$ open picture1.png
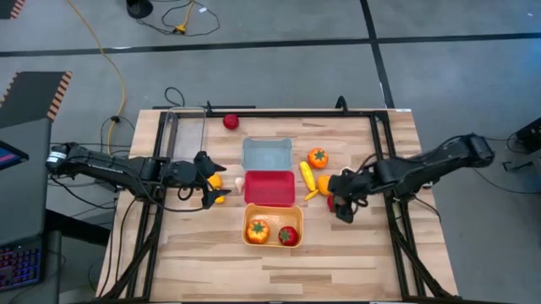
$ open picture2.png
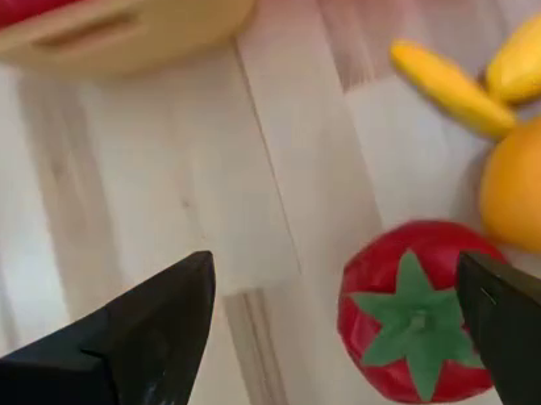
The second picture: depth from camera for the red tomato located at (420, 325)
0.14 m
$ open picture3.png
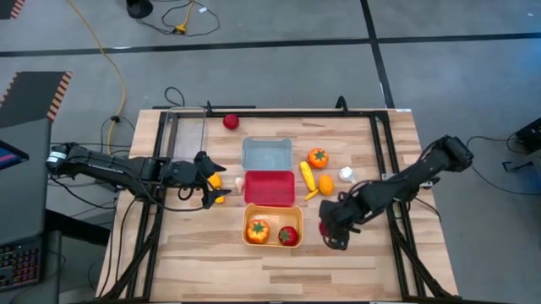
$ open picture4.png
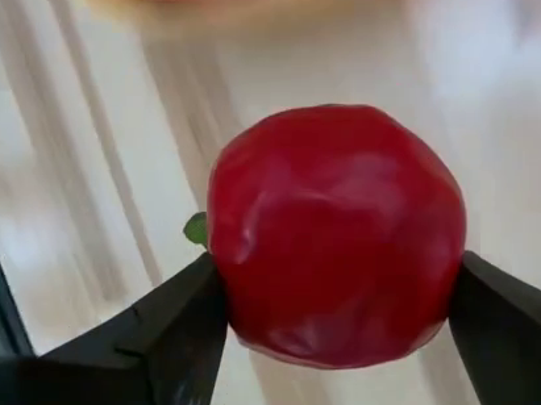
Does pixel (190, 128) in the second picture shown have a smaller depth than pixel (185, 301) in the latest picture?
nope
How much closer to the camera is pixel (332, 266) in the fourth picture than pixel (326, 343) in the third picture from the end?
0.12 m
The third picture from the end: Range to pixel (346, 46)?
0.20 m
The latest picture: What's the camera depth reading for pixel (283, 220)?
0.09 m
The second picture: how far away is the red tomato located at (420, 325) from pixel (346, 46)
0.13 m
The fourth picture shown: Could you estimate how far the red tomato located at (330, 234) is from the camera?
0.09 m
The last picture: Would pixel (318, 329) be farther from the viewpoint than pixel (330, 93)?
nope
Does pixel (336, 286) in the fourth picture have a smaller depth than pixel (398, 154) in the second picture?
yep
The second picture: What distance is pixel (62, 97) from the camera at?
0.25 m
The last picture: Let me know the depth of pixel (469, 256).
0.10 m
